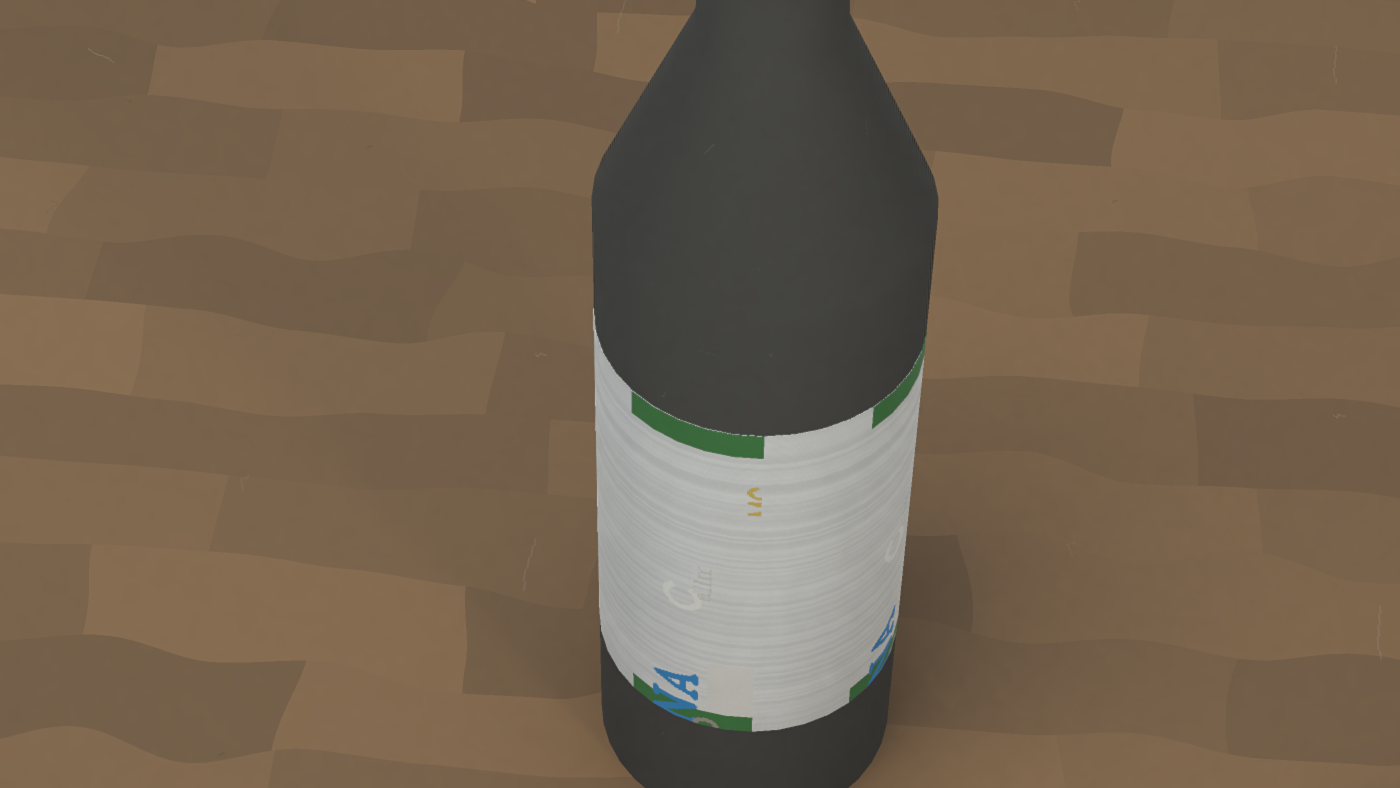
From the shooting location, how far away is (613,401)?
2.203 feet

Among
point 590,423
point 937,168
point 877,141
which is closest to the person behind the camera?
point 877,141

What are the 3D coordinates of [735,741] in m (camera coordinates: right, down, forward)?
(0.009, 0.086, 0.736)

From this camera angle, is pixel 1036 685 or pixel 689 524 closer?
pixel 689 524

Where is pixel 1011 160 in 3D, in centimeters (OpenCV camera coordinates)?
(9.8, -7.3, 93.0)

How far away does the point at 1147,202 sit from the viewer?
3.011 ft

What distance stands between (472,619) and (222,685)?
0.069m

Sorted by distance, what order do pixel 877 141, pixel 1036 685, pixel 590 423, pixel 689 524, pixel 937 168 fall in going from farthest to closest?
pixel 937 168
pixel 590 423
pixel 1036 685
pixel 689 524
pixel 877 141

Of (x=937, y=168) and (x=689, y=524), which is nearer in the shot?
(x=689, y=524)

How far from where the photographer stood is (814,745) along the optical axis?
743 mm

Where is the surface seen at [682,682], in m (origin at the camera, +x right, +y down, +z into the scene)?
(-0.004, 0.070, 0.724)

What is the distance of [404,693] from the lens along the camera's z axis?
78.8 cm

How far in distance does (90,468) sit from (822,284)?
11.70 inches

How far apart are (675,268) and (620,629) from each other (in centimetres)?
13.6

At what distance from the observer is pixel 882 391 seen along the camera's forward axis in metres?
0.656

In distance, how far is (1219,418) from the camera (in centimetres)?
85.8

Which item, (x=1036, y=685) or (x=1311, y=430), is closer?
(x=1036, y=685)

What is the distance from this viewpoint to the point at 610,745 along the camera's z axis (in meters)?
0.778

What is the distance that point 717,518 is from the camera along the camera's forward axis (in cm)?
67.4

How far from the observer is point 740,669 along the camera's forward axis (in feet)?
2.342

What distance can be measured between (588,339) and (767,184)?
0.270m

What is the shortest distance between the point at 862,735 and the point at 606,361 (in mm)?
145

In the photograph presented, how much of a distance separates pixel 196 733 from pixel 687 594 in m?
0.158
